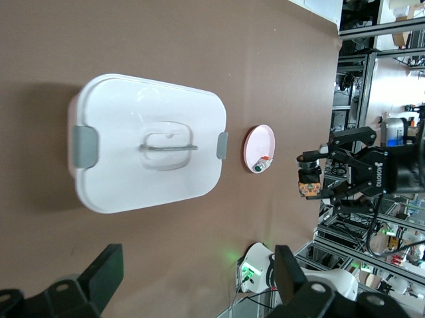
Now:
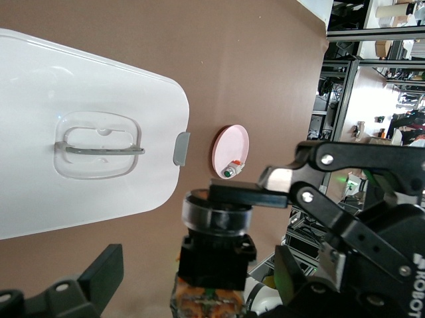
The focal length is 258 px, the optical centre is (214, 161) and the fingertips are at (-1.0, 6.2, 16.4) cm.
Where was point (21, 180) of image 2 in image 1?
[122, 171]
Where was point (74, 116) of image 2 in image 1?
[150, 126]
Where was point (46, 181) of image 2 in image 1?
[135, 172]
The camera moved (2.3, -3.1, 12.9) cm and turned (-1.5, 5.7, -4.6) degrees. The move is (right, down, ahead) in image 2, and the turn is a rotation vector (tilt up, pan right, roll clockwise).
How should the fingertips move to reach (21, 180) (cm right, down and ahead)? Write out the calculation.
Same point in image 1: (122, 171)
Lens distortion: small
Corrected for the turn = (122, 171) rotated by (1.5, -5.7, 4.6) degrees = (92, 156)
Disparity in x = 92 - 21 = 71 px
Pixels from centre = 92 - 214 = -122 px
Depth = (focal length * move right - pixels from centre * move ahead) / disparity = (258 * 2.3 - (-122) * 12.9) / 71 = (593.4 - (-1573.8)) / 71 = 2167.2 / 71 = 30.5 cm
Right of the camera: about -23.1 cm
Down from the camera: about 2.2 cm
From the fingertips = (right, down, depth) - fingertips = (-23.1, 2.2, 30.5) - (-1.0, 6.2, 16.4) = (-22.1, -4.0, 14.1) cm
Between the fingers? no
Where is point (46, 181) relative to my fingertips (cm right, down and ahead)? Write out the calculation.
Same point in image 1: (135, 172)
Lens distortion: small
Corrected for the turn = (135, 172) rotated by (1.5, -5.7, 4.6) degrees = (106, 158)
Disparity in x = 106 - 46 = 60 px
Pixels from centre = 106 - 214 = -108 px
Depth = (focal length * move right - pixels from centre * move ahead) / disparity = (258 * 2.3 - (-108) * 12.9) / 60 = (593.4 - (-1393.2)) / 60 = 1986.6 / 60 = 33.1 cm
Right of the camera: about -21.9 cm
Down from the camera: about 2.5 cm
From the fingertips = (right, down, depth) - fingertips = (-21.9, 2.5, 33.1) - (-1.0, 6.2, 16.4) = (-20.9, -3.7, 16.7) cm
Between the fingers? no
